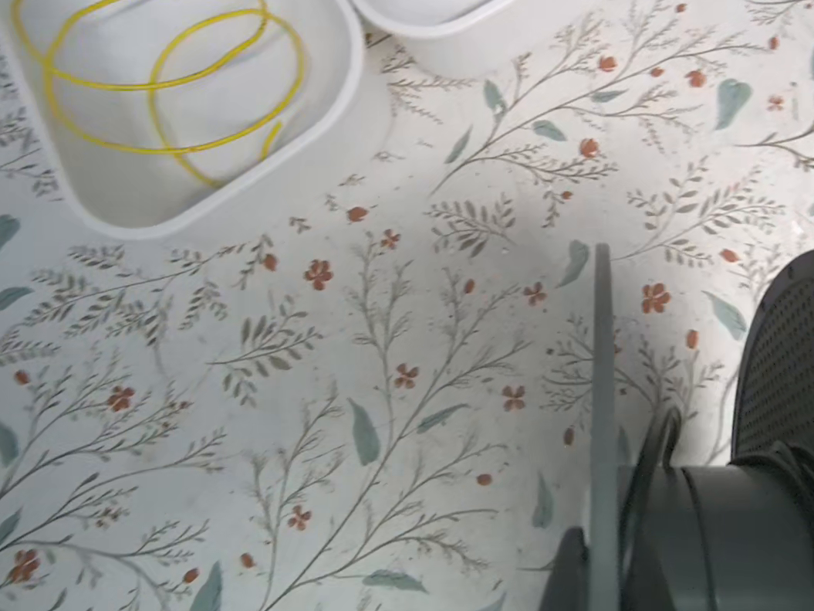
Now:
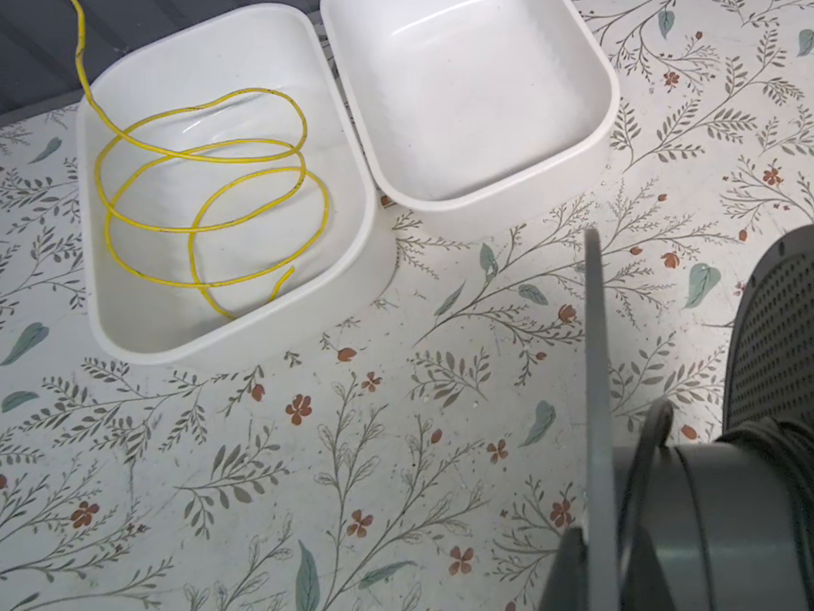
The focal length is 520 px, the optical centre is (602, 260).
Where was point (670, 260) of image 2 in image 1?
[695, 79]
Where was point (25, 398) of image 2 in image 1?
[19, 294]
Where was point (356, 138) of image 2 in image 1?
out of view
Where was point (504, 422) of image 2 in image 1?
[537, 265]
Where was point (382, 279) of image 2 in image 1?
[379, 129]
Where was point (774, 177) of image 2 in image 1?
out of view
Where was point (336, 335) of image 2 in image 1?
[341, 195]
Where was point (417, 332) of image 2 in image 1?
[429, 183]
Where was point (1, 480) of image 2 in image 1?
[22, 376]
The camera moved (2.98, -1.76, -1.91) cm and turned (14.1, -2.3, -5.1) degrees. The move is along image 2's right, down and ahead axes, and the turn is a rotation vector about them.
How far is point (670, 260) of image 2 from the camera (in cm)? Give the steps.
Same point in image 1: (695, 79)
Lens distortion: small, but non-square pixels can throw off triangulation
Estimated depth ≈ 35.0 cm
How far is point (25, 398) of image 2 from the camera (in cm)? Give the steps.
Same point in image 1: (19, 294)
Lens distortion: small, but non-square pixels can throw off triangulation
Estimated depth ≈ 33.6 cm
